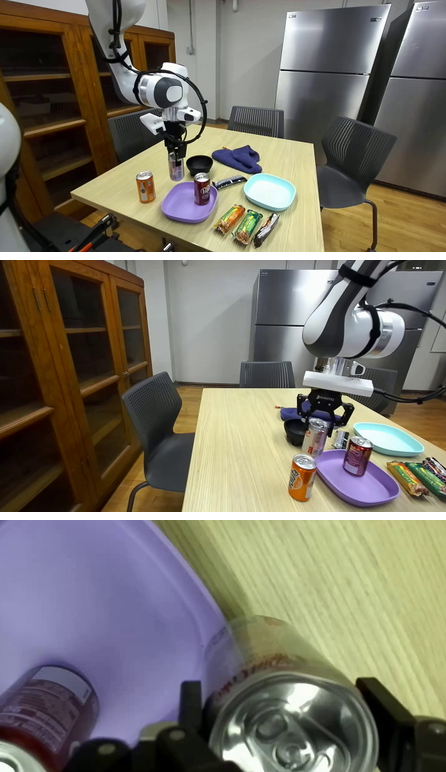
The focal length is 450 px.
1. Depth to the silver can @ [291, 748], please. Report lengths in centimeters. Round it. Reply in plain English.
About 15 cm from the camera.
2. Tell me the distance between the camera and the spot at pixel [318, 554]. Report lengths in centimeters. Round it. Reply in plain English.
Depth: 29 cm.
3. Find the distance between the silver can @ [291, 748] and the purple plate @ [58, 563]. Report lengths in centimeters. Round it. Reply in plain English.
The distance is about 19 cm.
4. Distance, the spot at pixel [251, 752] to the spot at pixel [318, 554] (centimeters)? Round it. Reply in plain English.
That's roughly 17 cm.
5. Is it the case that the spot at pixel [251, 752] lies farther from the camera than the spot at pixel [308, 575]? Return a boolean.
False
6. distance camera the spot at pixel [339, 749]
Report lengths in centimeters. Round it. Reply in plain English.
Around 15 cm.
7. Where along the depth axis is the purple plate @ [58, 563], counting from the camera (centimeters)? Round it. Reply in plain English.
Close to 27 cm.
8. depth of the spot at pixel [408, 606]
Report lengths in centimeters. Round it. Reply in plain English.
It's about 30 cm away.
